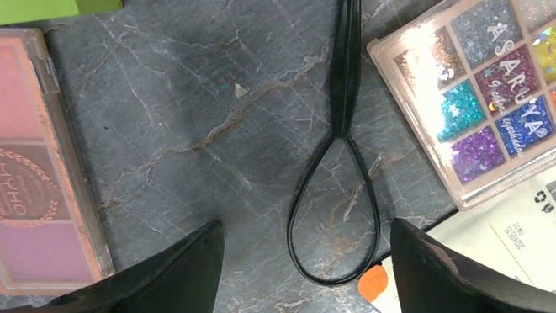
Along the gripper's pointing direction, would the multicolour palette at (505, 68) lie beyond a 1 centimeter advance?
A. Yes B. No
A
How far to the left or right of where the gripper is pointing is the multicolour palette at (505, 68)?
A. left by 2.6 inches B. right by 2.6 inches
B
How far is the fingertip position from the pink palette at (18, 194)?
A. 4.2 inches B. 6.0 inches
A
